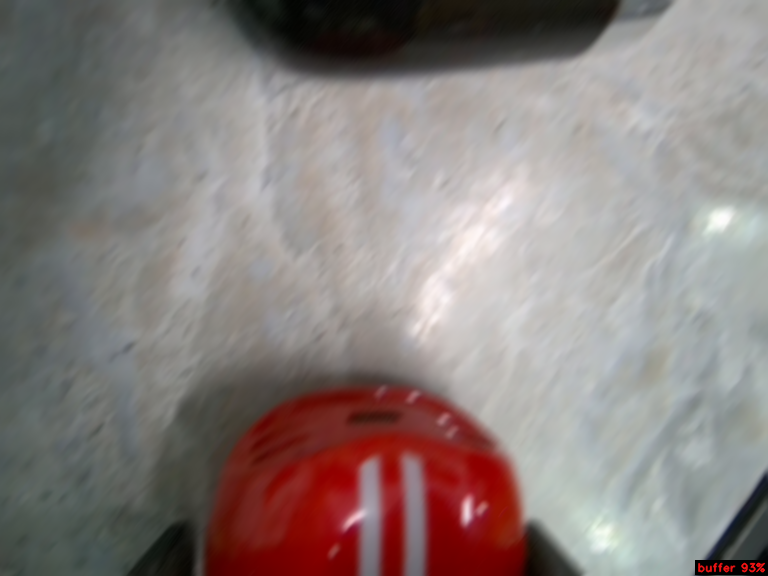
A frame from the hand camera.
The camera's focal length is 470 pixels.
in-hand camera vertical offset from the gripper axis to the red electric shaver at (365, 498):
Up: 0.03m
